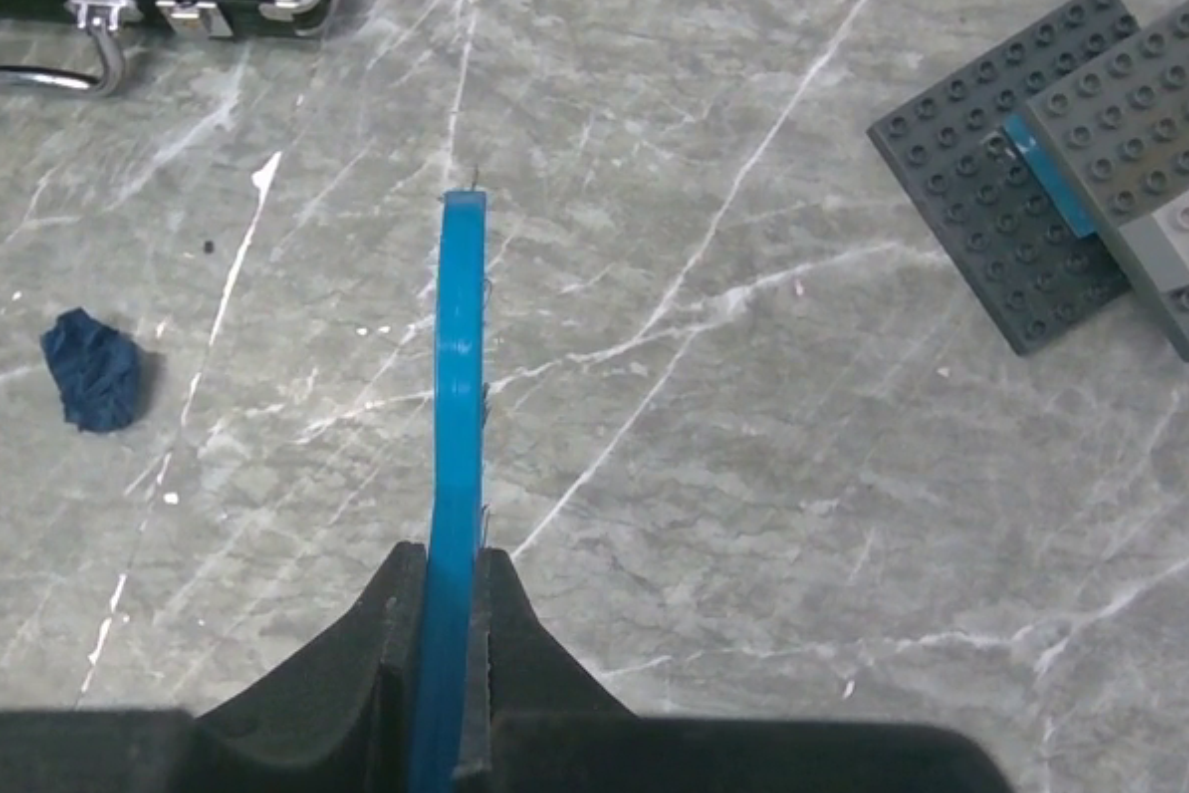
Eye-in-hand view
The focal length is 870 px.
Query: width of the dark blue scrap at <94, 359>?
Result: approximately 4.3 centimeters
